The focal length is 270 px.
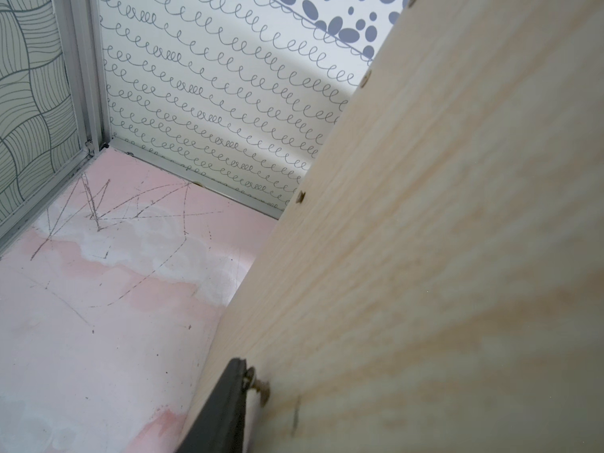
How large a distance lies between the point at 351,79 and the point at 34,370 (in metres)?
0.441

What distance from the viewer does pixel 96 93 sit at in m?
0.368

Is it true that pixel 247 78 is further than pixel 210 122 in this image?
No

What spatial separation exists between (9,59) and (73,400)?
326mm

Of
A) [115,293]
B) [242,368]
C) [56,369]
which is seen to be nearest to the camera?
[242,368]

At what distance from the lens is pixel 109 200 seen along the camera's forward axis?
1.158 feet

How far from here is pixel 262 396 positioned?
3.73 inches

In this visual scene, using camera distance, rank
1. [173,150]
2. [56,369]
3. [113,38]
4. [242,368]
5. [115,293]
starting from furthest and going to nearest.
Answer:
[173,150] → [113,38] → [115,293] → [56,369] → [242,368]

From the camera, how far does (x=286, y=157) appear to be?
427 millimetres

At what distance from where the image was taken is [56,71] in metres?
0.322

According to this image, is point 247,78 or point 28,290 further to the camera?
point 247,78

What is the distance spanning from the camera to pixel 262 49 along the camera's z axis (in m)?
0.323

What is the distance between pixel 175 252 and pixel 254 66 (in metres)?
0.251

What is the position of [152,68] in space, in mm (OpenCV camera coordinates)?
(-204, -201, 352)

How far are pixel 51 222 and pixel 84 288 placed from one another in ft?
0.307

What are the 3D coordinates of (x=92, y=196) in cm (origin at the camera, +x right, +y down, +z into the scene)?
(-28.2, -3.8, 34.5)

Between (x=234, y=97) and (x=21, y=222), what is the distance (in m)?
0.316

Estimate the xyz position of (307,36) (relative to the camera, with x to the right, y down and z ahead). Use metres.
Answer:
(0.006, -0.207, 0.310)

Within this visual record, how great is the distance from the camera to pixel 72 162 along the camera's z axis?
399 mm

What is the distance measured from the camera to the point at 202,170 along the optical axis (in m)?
0.464

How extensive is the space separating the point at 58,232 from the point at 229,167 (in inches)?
9.63

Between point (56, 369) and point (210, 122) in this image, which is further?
point (210, 122)

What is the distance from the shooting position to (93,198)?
34.5cm
